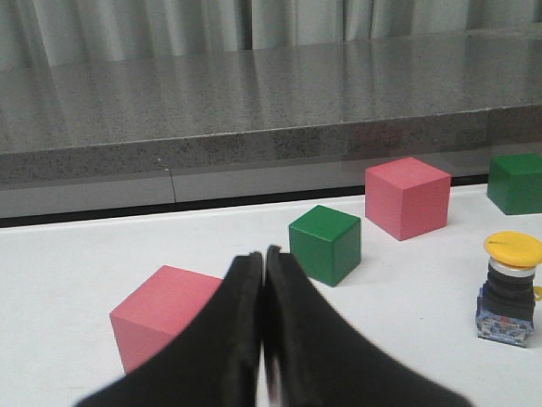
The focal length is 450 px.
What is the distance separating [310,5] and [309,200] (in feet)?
2.233

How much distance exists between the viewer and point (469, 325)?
0.361 meters

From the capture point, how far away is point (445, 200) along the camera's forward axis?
0.468 m

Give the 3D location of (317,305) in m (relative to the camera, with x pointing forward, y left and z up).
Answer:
(0.089, -0.009, -0.019)

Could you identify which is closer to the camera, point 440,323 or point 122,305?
point 122,305

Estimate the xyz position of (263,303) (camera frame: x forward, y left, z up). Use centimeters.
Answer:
(10.9, 0.2, -2.4)

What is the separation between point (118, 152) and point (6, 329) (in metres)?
0.214

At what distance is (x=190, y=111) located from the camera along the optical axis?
2.007 ft

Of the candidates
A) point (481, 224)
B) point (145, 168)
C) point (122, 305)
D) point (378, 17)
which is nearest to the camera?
point (122, 305)

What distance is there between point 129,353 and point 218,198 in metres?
0.273

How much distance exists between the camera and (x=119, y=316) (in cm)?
30.9

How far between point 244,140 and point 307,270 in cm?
17.7

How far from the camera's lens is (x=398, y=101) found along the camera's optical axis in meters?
0.574

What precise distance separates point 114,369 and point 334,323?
31.3 cm

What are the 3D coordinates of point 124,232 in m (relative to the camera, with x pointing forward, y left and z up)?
(0.530, 0.170, -0.033)

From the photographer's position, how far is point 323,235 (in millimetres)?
396

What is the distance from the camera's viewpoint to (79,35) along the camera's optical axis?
110.6 cm

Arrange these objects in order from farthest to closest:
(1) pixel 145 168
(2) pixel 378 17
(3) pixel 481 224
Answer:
(2) pixel 378 17, (1) pixel 145 168, (3) pixel 481 224

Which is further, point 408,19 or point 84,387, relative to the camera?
point 408,19

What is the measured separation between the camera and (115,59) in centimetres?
110.0

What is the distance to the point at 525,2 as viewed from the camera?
1.086 m

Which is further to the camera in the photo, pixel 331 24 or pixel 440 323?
pixel 331 24

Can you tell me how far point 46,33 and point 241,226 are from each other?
2.766 ft
